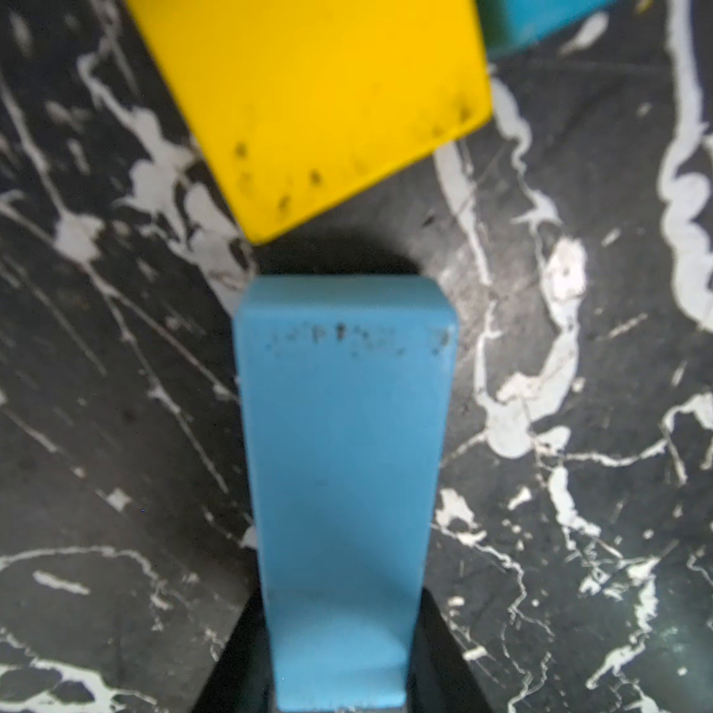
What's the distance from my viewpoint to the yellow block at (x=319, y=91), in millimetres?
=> Somewhere near 42 mm.
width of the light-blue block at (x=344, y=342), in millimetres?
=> I'd say 28 mm.
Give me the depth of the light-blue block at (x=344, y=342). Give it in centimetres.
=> Around 5.4 cm.
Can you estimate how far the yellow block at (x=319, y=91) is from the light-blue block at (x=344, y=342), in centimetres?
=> Approximately 2.6 cm.
